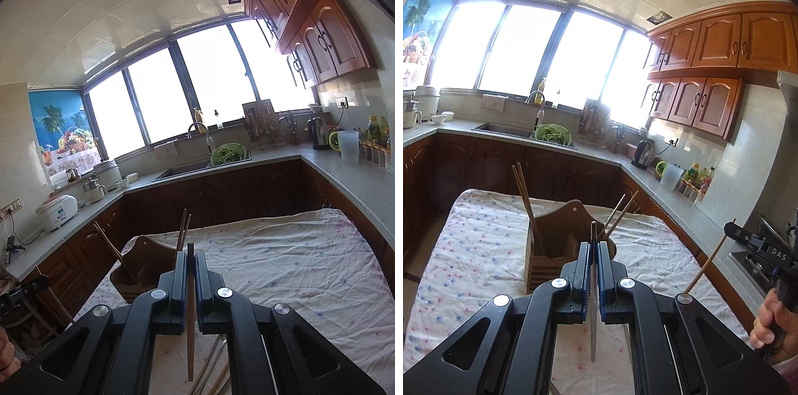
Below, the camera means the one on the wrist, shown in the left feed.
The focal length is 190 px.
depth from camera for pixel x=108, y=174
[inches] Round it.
approximately 68 in
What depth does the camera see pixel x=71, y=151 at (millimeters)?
approximately 1725 mm
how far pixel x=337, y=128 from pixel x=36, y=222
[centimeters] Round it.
approximately 257 cm
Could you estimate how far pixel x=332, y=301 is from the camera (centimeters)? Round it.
approximately 25 cm
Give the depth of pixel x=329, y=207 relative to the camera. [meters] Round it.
approximately 0.70 m
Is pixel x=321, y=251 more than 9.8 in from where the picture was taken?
yep
